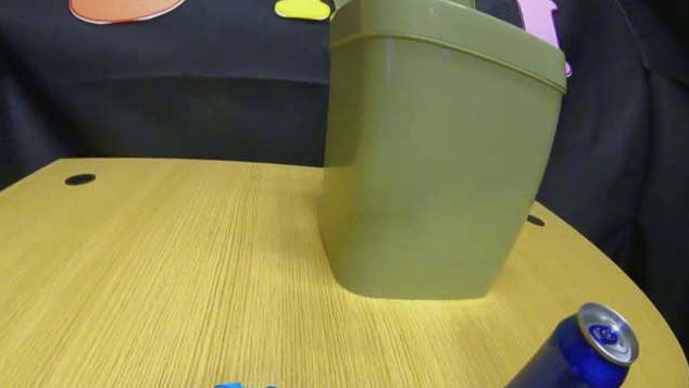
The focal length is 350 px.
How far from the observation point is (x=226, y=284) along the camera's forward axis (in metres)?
0.269

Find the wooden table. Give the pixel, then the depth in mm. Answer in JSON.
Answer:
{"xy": [36, 316], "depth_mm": 167}

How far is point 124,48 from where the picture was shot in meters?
0.533

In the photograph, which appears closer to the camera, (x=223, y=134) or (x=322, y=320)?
(x=322, y=320)

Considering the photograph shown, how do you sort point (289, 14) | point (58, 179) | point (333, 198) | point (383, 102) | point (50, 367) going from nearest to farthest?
point (50, 367)
point (383, 102)
point (333, 198)
point (58, 179)
point (289, 14)

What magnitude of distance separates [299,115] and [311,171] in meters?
0.129

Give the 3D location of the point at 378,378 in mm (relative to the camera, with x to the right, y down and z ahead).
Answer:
(31, 135, 202)

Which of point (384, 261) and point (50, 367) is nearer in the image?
point (50, 367)

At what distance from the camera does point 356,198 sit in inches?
10.70

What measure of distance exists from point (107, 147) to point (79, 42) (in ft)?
0.893

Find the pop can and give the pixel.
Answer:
(555,384)

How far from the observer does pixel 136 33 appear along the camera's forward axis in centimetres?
53.3

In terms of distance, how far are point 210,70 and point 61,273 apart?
1.700 ft

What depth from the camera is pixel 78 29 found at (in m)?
0.478

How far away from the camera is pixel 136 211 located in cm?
37.4

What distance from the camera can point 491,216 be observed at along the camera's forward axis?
285 millimetres

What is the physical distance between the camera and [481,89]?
23.6 centimetres

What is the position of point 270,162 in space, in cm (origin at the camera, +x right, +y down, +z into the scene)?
(-14.7, -7.4, 69.2)

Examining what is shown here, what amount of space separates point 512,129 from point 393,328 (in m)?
0.203
